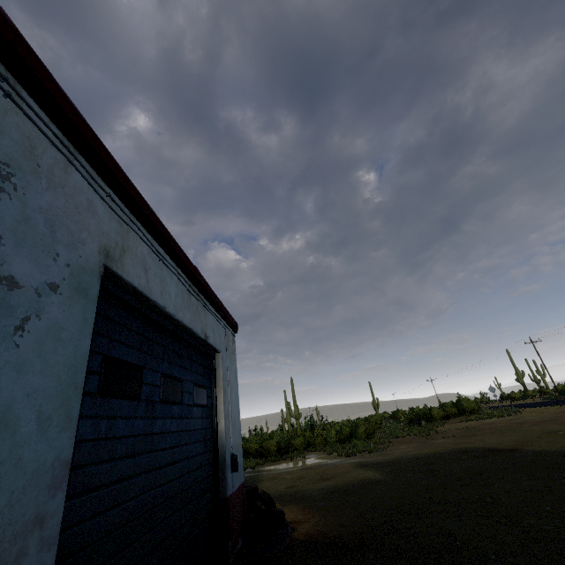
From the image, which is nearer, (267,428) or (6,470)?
(6,470)

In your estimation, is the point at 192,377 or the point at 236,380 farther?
the point at 236,380

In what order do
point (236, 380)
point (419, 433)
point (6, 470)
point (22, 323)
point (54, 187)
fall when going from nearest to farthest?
1. point (6, 470)
2. point (22, 323)
3. point (54, 187)
4. point (236, 380)
5. point (419, 433)

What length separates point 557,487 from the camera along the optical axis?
6.01 metres

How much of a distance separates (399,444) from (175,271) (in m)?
20.9

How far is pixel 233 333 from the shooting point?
7094 mm

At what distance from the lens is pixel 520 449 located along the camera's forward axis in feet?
34.4

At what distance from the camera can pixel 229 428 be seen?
536 cm

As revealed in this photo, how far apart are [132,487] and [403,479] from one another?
9.15m

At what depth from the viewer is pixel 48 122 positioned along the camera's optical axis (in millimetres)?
2045

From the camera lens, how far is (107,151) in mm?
2596

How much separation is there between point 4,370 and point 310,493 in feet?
33.3

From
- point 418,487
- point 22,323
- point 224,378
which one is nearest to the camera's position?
point 22,323

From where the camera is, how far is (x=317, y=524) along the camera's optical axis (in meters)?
5.71

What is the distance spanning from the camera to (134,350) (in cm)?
297

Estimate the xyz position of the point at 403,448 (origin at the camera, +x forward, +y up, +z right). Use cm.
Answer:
(1669, -978, 717)

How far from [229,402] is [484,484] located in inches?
266

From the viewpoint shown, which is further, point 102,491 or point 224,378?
point 224,378

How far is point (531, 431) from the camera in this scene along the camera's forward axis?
47.5ft

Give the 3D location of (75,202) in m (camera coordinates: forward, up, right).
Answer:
(2.19, 0.62, -1.61)

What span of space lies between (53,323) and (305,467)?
16511mm

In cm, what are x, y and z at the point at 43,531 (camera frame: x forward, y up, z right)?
(154, -135, -130)

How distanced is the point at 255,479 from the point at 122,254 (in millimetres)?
14841
